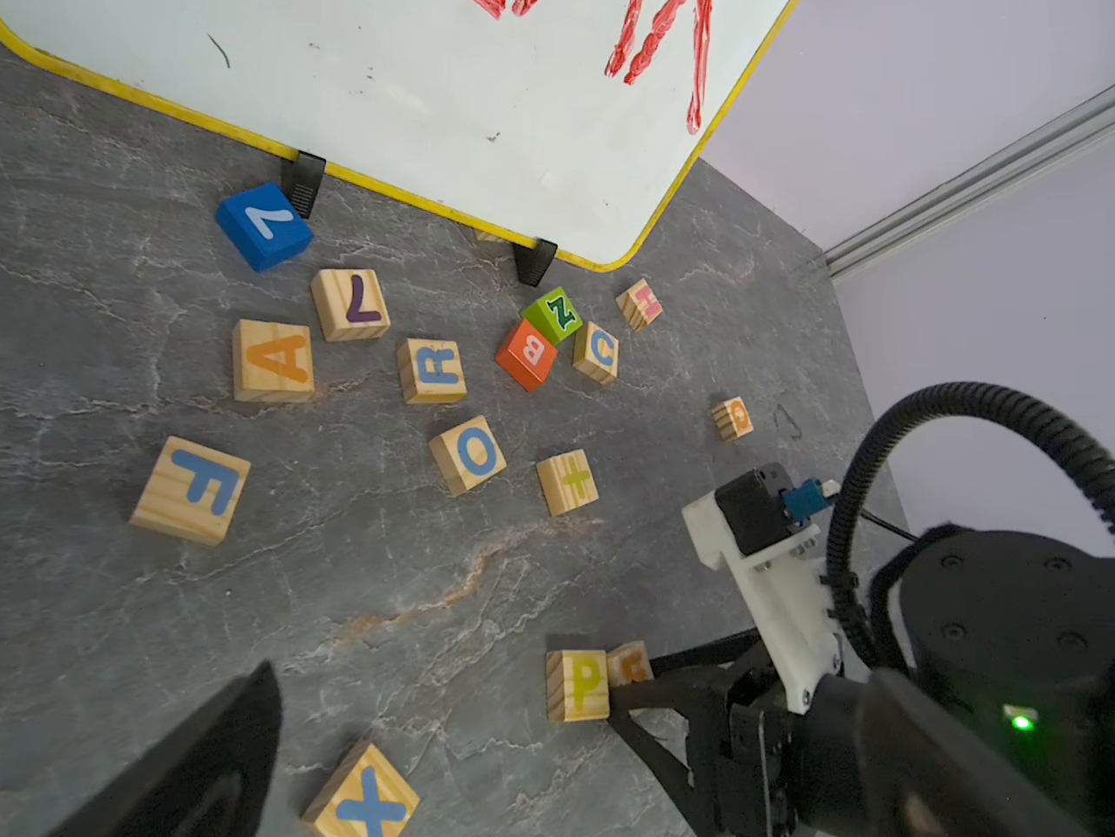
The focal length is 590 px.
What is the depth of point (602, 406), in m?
0.415
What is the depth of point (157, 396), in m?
0.238
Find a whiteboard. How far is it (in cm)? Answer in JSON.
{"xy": [290, 3], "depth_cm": 25.7}
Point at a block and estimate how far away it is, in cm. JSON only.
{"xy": [197, 480], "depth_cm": 22.3}
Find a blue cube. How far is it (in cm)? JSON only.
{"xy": [260, 221], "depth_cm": 27.7}
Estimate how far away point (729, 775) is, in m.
0.234
